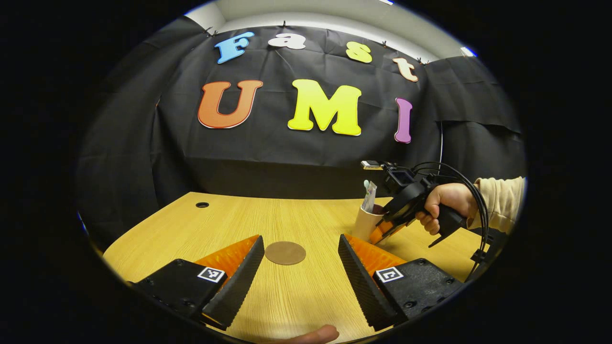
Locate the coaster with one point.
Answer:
[285,252]

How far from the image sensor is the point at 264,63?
0.530 m

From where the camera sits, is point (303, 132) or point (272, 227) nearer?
point (272, 227)

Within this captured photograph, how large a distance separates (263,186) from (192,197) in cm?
31.2

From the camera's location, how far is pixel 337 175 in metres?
0.669

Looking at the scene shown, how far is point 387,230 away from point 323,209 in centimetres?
32.5

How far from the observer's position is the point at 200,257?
207mm

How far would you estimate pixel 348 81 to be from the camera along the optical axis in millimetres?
607

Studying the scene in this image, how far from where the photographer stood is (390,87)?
2.098ft

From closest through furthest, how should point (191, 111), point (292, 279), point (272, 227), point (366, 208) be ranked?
point (292, 279)
point (366, 208)
point (272, 227)
point (191, 111)

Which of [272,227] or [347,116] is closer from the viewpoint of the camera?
[272,227]

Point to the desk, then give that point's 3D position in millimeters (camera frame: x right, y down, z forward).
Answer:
(229, 224), at (-207, 159, 369)

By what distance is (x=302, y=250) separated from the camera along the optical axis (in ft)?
1.005

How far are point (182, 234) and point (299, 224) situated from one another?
1.095ft

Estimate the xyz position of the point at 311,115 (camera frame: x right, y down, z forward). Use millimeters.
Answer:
(34, -288, 611)

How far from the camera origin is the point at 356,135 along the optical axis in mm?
664

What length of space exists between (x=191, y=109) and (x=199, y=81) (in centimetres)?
17.4

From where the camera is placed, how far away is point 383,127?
2.206 feet

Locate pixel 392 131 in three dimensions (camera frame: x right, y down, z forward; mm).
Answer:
(465, -259, 677)
